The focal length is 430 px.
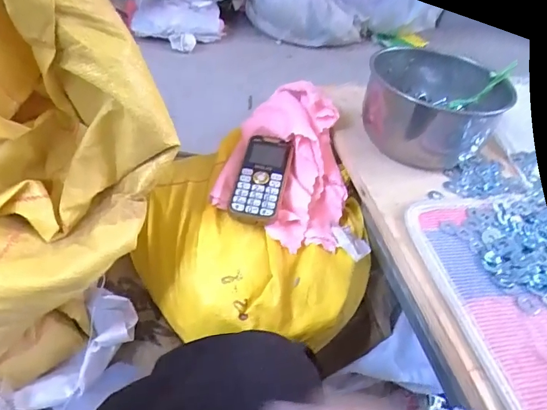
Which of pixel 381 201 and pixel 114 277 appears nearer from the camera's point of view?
pixel 381 201

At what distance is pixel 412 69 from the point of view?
61.6 cm

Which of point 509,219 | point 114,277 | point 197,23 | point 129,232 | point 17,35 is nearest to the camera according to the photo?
point 17,35

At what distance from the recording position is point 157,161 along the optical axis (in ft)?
1.427

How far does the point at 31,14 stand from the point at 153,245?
0.267 m

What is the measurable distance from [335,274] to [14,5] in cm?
39.2

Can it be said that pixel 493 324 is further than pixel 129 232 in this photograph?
No

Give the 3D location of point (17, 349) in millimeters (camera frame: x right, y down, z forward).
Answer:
(-281, 158, 471)

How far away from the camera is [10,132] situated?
403mm

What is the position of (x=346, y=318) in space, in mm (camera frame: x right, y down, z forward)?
(84, 131, 495)

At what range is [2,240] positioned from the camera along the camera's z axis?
15.84 inches

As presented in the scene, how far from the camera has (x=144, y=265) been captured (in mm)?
506

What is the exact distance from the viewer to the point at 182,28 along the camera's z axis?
2067mm

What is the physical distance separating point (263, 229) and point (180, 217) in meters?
0.103

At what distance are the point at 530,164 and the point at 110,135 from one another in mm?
529

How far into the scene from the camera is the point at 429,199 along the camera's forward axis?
1.591ft

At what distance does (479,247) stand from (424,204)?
73 millimetres

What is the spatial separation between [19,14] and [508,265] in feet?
1.577

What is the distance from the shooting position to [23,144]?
43.0 centimetres

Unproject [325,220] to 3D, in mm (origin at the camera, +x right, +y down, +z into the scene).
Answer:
(64, 19, 533)

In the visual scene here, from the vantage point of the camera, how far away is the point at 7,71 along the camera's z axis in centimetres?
38.0

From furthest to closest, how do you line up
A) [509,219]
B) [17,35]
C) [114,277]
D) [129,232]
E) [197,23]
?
[197,23], [114,277], [509,219], [129,232], [17,35]
